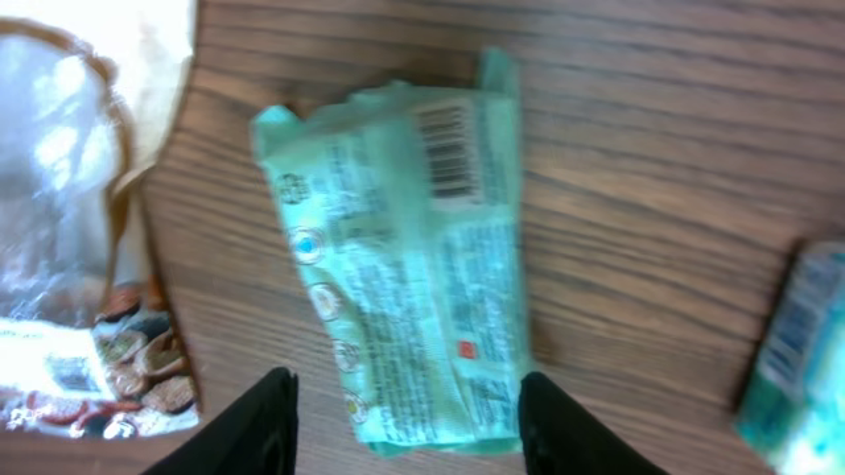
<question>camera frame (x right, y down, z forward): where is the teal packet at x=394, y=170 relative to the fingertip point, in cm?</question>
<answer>-0.6, -5.2, 2.1</answer>
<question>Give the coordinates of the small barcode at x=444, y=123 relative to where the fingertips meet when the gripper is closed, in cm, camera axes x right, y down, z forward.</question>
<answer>0.7, -6.4, 1.6</answer>
